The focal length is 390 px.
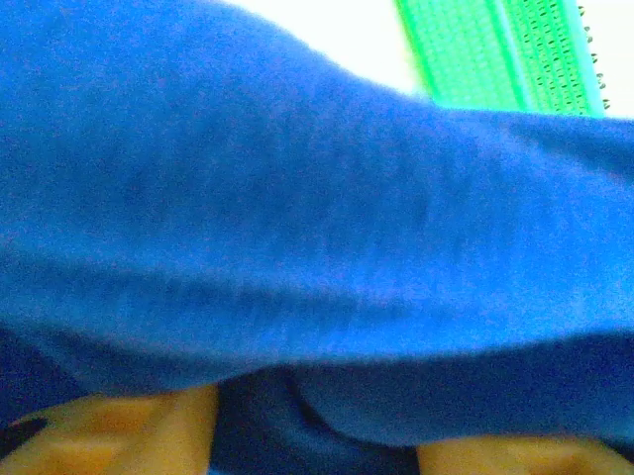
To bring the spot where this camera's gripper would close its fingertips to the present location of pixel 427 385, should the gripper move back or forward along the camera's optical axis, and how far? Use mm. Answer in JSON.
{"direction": "back", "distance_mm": 34}

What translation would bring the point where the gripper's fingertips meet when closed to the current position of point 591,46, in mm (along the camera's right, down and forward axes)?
(351, -278, 388)

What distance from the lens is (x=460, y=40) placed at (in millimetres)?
354

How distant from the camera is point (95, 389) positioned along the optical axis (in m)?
0.071

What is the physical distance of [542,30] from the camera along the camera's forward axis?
0.493 metres

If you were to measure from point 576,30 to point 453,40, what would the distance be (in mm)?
237

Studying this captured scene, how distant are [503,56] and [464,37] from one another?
0.046 meters

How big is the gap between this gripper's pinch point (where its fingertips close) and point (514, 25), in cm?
58.9

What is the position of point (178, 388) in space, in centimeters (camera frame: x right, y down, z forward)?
(-2.5, 2.8, 7.3)

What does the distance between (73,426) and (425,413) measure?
0.188 feet

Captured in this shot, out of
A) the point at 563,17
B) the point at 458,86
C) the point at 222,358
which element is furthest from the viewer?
the point at 563,17

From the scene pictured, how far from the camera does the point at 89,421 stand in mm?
66

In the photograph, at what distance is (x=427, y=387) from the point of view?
0.198ft

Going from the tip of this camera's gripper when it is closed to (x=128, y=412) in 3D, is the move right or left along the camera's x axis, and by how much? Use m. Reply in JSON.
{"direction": "left", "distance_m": 0.035}

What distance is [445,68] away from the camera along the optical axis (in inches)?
14.99

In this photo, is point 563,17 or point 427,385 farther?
point 563,17

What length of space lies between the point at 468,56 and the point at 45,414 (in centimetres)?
39.7

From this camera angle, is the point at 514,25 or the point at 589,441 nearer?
the point at 589,441

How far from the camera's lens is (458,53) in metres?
0.362

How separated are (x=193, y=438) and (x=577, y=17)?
614mm

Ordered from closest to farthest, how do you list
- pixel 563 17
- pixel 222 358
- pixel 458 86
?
pixel 222 358 < pixel 458 86 < pixel 563 17

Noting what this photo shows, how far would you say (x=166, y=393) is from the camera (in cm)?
7.3

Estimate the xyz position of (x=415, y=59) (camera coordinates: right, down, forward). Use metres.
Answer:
(0.111, -0.191, 0.409)

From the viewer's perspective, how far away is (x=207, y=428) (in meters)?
0.083

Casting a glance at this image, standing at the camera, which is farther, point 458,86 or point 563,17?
point 563,17

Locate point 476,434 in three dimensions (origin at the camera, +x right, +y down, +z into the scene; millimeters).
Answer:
(26, 30, 61)
